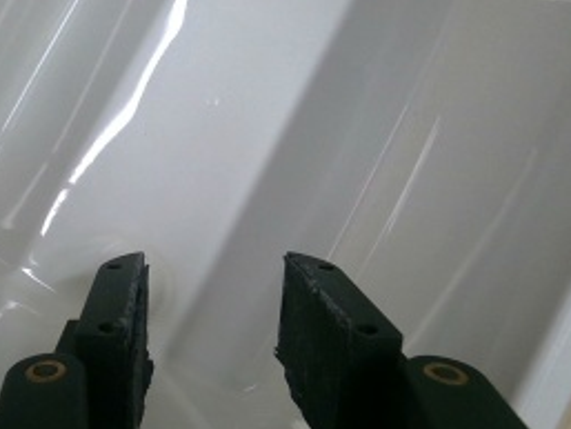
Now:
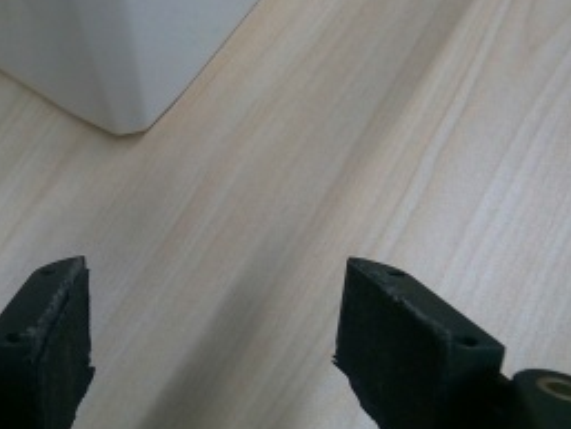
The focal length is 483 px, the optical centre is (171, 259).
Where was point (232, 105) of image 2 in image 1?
hidden
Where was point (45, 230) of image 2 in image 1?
out of view
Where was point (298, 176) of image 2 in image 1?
hidden
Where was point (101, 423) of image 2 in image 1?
out of view
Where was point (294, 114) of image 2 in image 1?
hidden
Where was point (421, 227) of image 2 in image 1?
out of view
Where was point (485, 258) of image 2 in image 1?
out of view
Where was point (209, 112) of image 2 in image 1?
hidden
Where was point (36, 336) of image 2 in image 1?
on the gripper
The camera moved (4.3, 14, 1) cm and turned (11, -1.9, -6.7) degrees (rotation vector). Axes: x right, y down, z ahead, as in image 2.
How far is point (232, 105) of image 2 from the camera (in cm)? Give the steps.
In image 1: hidden, so can't triangulate
Estimated depth: about 17.6 cm
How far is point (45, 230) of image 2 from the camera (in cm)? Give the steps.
In image 1: out of view, so can't triangulate
Estimated depth: about 16.7 cm
